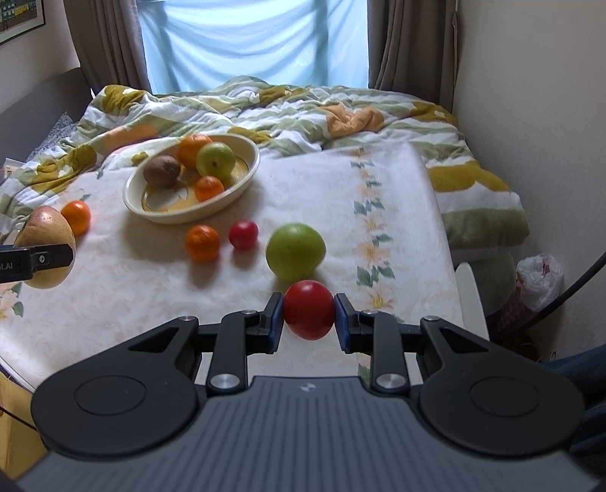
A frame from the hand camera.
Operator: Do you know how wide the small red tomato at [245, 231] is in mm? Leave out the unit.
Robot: 30
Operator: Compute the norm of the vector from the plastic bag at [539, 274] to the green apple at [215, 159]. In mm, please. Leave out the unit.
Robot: 752
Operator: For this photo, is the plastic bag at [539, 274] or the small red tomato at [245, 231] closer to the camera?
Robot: small red tomato
